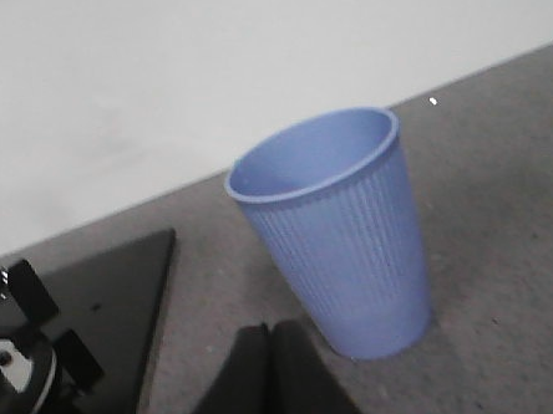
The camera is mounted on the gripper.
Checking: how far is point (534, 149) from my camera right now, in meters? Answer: 0.411 m
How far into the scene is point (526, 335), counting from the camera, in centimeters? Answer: 27.3 cm
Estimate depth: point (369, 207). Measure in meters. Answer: 0.246 m
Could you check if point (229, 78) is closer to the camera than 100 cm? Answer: Yes
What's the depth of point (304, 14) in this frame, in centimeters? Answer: 54.6 cm
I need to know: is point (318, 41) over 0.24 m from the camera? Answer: Yes
